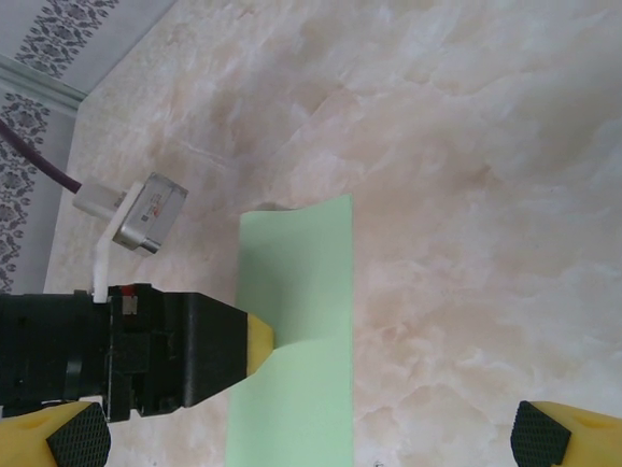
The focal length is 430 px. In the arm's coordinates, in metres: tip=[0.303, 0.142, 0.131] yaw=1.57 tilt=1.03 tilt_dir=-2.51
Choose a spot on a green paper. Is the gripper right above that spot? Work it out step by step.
Green paper: at (288, 460)
Where the gripper would land: (512, 410)
Gap right in the image ~ -0.135 m
Gap up in the image ~ -0.030 m
Image right, in the arm's axes = (cos(yaw), sin(yaw)) = (cos(1.57), sin(1.57)) = (0.001, 1.000)
Image up, in the arm's axes = (-sin(yaw), cos(yaw)) = (-1.000, 0.001)
Move = gap right * image right + gap up * image up = -0.135 * (0.001, 1.000) + (-0.030) * (-1.000, 0.001) = (0.030, -0.135) m
New position = tip + move = (0.303, 0.142) + (0.030, -0.135) = (0.333, 0.007) m
Distance to move = sqrt(0.030**2 + (-0.135)**2) = 0.138 m
Lined up (within 0.02 m)? 0.138 >= 0.02, so no
